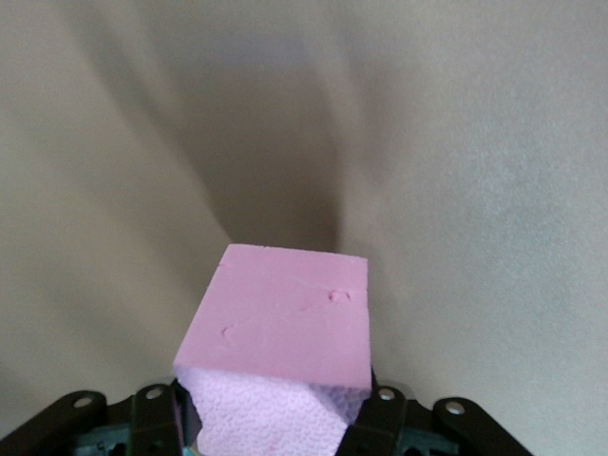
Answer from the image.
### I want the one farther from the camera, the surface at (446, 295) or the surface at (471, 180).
Of the surface at (446, 295) and the surface at (471, 180), the more distant from the viewpoint is the surface at (446, 295).

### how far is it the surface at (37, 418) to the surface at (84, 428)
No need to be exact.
Going straight from the surface at (37, 418) to the surface at (84, 428) covers 13 mm.

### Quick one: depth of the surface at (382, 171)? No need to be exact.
The depth of the surface at (382, 171) is 177 mm.

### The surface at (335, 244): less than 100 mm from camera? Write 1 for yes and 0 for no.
0

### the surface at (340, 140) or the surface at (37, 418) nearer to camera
Of the surface at (340, 140) and the surface at (37, 418), the lower depth value goes to the surface at (37, 418).

